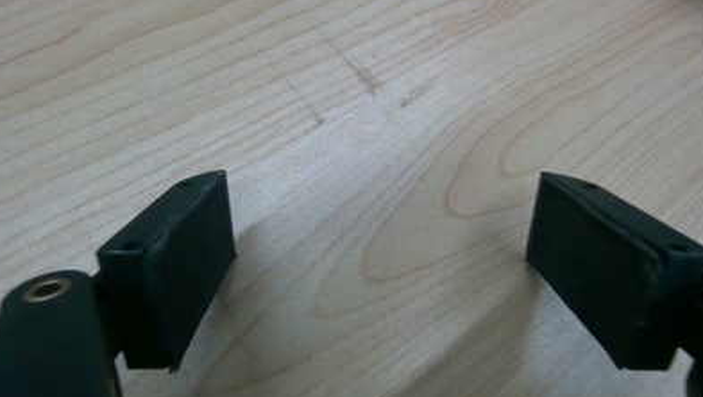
Which is closer: the spot at pixel <315, 118>, the spot at pixel <659, 279>?
the spot at pixel <659, 279>
For this image, determine the depth of the spot at pixel <115, 267>.
about 6.3 centimetres
is the spot at pixel <451, 285> further away than 16 centimetres from cam
Yes or no?
no
am i right that the spot at pixel <317, 363> is further from camera than the spot at pixel <213, 142>
Yes or no?
no
Find the depth of the spot at pixel <610, 270>.
about 7.3 centimetres
Distance of the spot at pixel <659, 279> relative to the spot at pixel <315, 118>?
about 10.4 centimetres
